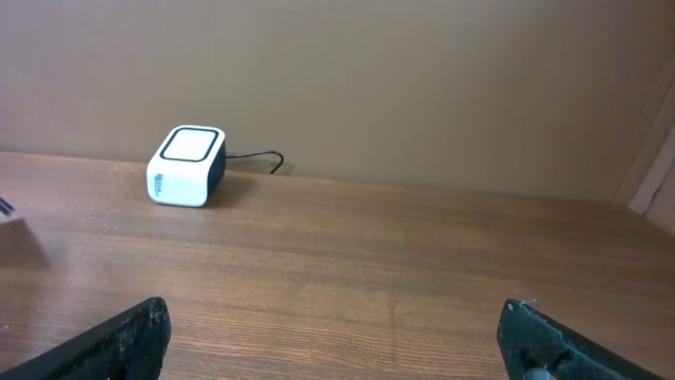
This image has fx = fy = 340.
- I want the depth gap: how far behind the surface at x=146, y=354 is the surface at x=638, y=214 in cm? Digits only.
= 53.3
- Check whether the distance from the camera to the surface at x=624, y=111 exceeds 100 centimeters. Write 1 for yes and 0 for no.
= 0
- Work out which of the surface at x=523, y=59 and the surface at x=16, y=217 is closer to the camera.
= surface at x=16, y=217
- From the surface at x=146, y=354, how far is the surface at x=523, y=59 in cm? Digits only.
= 64.2
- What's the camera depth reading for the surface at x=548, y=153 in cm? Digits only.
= 61.9
